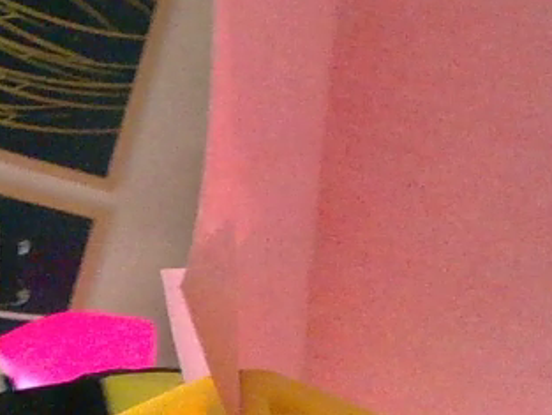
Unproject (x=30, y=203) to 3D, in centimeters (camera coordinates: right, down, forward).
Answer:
(-24.5, -0.3, 68.0)

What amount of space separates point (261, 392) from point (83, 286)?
656mm

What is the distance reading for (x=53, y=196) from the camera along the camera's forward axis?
2.255ft

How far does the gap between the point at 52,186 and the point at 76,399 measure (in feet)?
1.59

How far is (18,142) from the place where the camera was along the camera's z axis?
67.0cm

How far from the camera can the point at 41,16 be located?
0.67 m

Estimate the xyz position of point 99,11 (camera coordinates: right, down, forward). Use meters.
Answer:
(-0.180, -0.200, 0.688)

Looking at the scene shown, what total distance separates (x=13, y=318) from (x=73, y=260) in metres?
0.08

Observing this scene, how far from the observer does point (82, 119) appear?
0.69 metres

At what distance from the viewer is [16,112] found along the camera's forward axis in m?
0.67

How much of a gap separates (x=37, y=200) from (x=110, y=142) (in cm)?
9.3

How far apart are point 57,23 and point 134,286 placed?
11.07 inches

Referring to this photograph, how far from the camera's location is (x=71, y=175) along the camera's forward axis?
692 millimetres

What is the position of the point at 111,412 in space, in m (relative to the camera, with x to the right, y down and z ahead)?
(-0.052, 0.065, 0.223)

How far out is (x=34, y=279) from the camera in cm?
68.7

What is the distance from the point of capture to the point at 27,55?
665 mm

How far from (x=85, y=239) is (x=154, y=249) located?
0.07 metres

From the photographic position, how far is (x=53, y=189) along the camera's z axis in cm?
68.7
